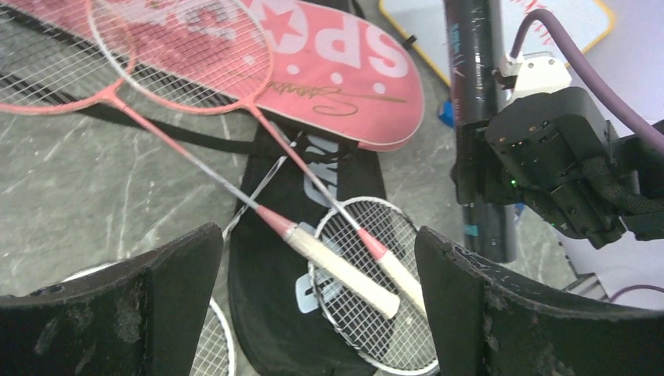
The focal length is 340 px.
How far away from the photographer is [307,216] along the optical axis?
0.450 metres

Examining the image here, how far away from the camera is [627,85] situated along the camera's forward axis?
603 millimetres

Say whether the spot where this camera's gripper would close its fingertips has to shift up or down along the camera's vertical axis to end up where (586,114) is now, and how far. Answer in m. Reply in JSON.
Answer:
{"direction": "up", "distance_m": 0.068}

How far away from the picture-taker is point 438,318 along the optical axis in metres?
0.114

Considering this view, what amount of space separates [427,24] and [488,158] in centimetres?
42.6

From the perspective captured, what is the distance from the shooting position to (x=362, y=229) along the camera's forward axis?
0.443m

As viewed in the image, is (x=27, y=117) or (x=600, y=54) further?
(x=600, y=54)

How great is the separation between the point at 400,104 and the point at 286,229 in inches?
11.00

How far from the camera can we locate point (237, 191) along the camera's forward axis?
39.2 centimetres

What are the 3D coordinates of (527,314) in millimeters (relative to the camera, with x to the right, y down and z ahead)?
(37, 23, 63)

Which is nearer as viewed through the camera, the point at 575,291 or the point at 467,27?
the point at 467,27

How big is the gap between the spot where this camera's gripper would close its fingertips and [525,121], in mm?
193

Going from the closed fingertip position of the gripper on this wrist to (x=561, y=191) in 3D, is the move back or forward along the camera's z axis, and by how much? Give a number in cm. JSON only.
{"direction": "forward", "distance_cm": 10.6}

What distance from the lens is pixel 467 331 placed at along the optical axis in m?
0.091

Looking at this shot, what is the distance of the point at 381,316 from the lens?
43.3 centimetres

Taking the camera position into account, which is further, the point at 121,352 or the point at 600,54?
the point at 600,54

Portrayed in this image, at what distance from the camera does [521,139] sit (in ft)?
0.789

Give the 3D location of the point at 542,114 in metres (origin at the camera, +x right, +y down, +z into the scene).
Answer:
(0.151, -0.054, 0.240)

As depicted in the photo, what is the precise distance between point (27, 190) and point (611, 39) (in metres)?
0.902

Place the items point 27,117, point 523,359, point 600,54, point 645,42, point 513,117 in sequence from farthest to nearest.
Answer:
point 600,54
point 645,42
point 27,117
point 513,117
point 523,359

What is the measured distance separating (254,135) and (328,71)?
0.148 meters

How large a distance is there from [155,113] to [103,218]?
0.466 ft

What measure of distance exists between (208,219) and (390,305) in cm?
23.8

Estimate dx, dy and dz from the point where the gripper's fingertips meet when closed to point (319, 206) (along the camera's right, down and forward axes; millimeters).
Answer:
(-9, 5, 315)

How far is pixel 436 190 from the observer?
0.582 meters

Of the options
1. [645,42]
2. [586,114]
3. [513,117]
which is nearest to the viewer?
[586,114]

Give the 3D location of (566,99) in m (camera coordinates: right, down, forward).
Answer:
(0.163, -0.063, 0.231)
